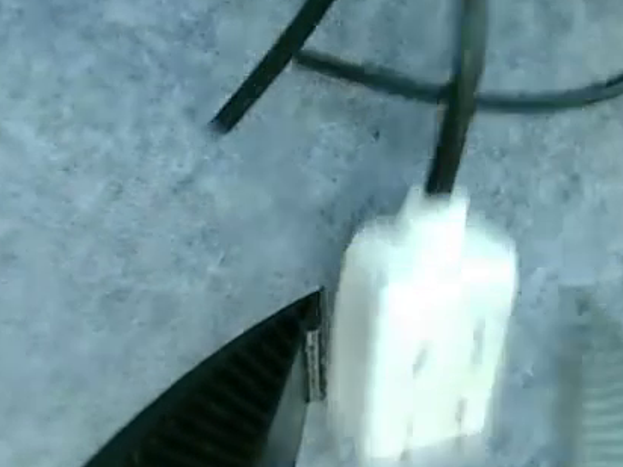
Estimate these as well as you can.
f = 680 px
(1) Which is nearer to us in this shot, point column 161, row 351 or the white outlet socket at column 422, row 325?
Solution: Checking point column 161, row 351 against the white outlet socket at column 422, row 325, the one with less depth is the white outlet socket at column 422, row 325.
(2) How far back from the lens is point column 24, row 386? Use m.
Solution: The distance between the camera and point column 24, row 386 comes out to 0.159 m.
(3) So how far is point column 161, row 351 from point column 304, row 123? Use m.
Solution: The estimated distance from point column 304, row 123 to point column 161, row 351 is 0.061 m.
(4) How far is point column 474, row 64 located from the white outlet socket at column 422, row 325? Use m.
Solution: The distance of point column 474, row 64 from the white outlet socket at column 422, row 325 is about 0.054 m.
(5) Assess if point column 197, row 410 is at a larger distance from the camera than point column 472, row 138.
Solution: no
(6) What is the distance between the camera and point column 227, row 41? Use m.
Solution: The camera is separated from point column 227, row 41 by 0.128 m.
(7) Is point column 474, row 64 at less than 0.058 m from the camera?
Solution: no
